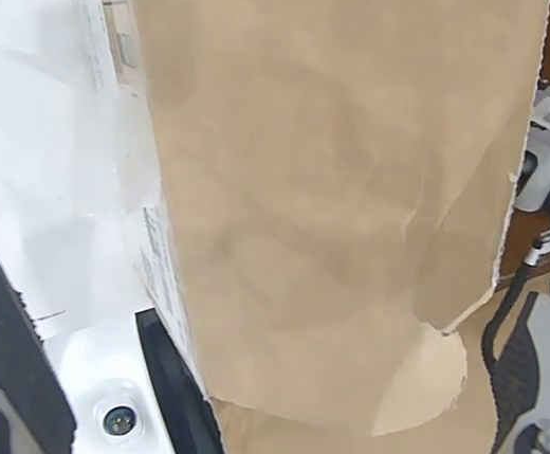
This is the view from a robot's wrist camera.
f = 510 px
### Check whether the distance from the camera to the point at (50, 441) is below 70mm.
No.

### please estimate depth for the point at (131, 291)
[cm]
Around 37.9cm.

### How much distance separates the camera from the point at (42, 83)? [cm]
Around 30.6cm.

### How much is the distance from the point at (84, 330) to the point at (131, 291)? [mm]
Around 48mm.

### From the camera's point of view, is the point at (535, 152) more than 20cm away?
Yes.

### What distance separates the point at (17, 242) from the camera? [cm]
Around 32.9cm.

